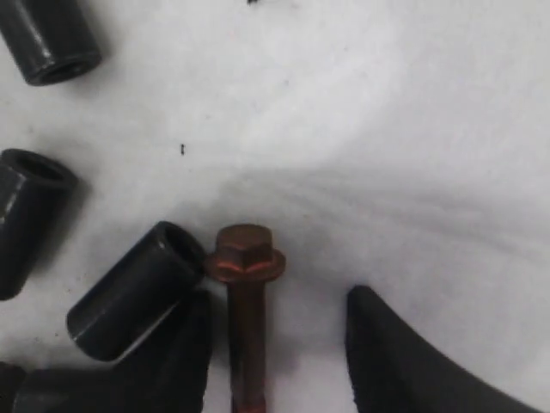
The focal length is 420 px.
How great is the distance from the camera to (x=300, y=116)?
10.7cm

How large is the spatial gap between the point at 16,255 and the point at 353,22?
98 millimetres

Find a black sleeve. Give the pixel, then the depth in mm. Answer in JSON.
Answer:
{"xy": [130, 293], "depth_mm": 98}

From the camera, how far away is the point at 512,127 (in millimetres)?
108

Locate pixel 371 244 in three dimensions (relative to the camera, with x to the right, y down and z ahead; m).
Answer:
(0.025, 0.015, 0.113)

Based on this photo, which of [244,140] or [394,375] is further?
[244,140]

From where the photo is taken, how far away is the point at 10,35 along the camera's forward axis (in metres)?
0.088

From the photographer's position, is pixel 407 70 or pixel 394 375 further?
pixel 407 70

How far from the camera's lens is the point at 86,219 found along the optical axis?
0.111 m

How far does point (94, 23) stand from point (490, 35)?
3.75 inches

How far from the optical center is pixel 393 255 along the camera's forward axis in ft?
0.374

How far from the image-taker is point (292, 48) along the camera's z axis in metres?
0.103

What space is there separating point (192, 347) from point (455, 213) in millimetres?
74

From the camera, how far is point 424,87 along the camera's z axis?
0.106m

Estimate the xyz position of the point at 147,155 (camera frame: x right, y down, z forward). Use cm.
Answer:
(-3.3, -0.8, 10.8)

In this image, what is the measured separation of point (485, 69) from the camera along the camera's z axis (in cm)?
10.5
